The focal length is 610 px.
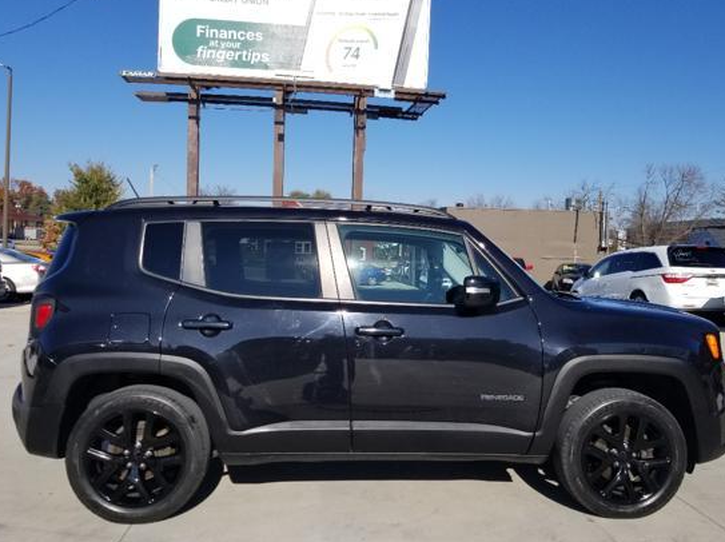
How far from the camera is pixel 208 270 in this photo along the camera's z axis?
3.68 metres

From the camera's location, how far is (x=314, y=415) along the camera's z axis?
3.55 m

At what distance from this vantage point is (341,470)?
4.37m

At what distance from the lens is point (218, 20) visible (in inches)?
574

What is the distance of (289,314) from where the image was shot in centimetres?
355

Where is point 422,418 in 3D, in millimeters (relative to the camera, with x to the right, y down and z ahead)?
(352, 862, 3565)

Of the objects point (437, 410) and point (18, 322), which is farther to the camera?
point (18, 322)

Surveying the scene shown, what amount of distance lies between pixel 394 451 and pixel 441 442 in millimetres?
283

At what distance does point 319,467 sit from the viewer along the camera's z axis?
14.5ft

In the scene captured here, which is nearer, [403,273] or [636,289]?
[403,273]

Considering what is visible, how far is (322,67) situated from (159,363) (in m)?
12.8

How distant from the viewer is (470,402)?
11.7ft

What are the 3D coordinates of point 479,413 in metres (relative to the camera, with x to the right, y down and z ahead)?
(0.69, 0.83, 3.57)

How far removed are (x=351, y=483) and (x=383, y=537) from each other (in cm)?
71

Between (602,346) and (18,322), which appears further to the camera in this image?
(18,322)

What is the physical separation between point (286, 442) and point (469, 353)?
46.3 inches

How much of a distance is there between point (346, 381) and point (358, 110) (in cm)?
1332

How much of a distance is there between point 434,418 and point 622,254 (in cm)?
1123

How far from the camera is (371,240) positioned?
150 inches

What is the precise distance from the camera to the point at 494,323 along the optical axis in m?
3.58

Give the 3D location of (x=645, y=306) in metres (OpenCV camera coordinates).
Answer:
(1.96, 0.25, 4.15)
